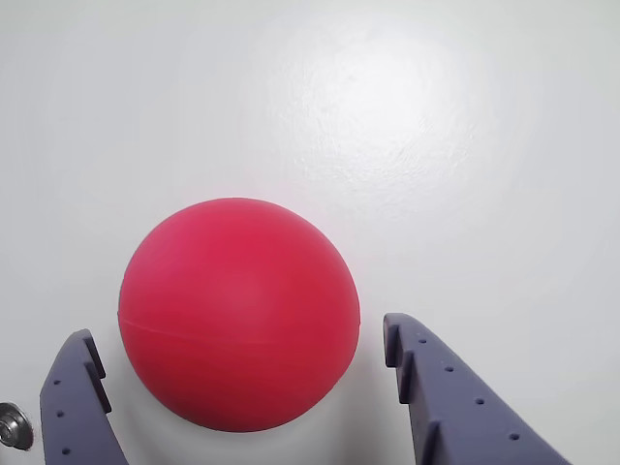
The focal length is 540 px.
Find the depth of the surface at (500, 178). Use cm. 17.0 centimetres, roughly.
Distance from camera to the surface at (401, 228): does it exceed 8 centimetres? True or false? True
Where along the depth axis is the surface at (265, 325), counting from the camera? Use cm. About 10.9 centimetres from the camera.
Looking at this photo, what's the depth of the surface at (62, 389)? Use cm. Its depth is about 9.4 centimetres.
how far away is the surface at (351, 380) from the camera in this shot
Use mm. Roughly 167 millimetres.
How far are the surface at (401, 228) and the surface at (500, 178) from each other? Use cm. Roughly 3.7 centimetres in a straight line.
